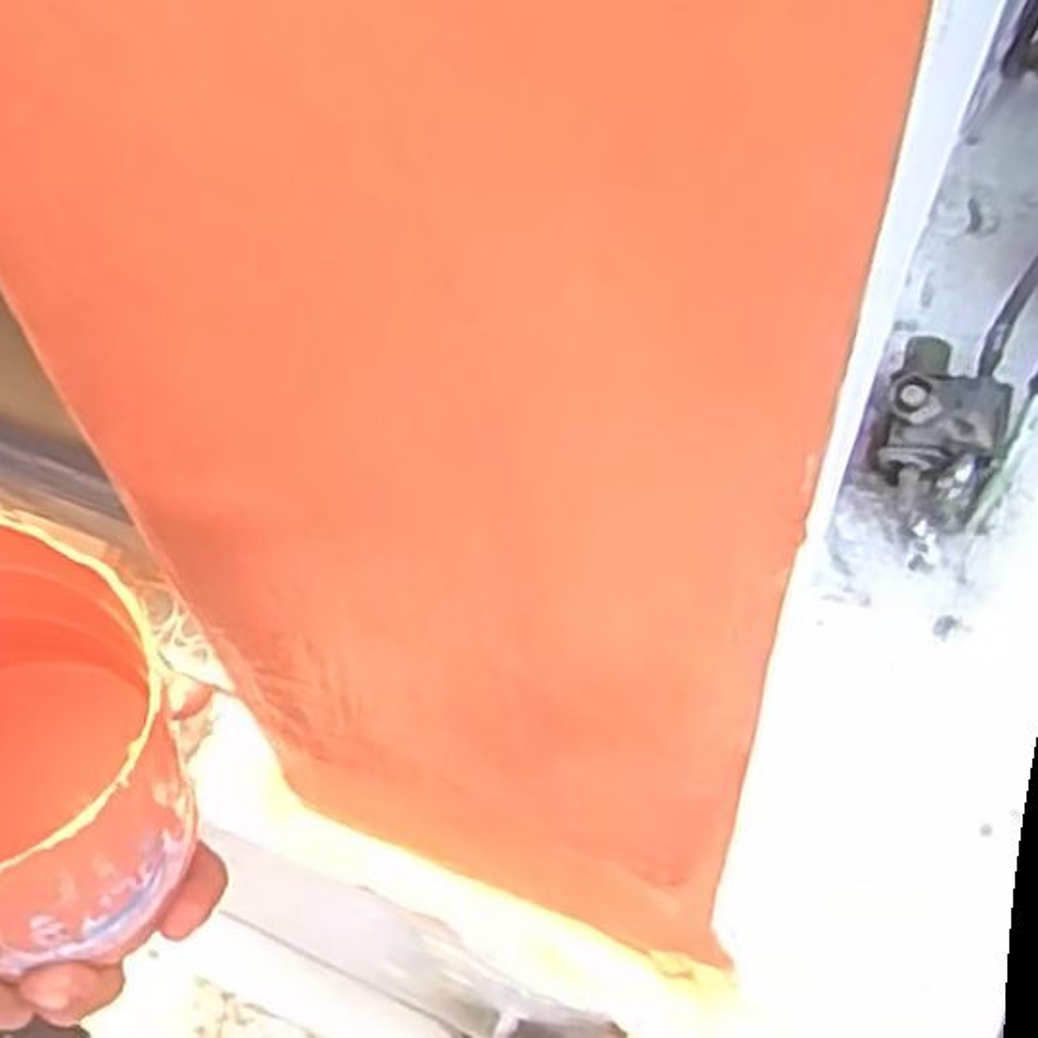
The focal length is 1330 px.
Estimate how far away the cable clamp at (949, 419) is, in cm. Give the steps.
Endpoints: (937, 337), (937, 483)
Physical size ≈ 5.9 cm
Size in the image = 483 − 337 = 146 px
Distance from the camera = focal length × physical size ÷ size in the image = 1330 × 5.9 ÷ 146 = 53.7 cm
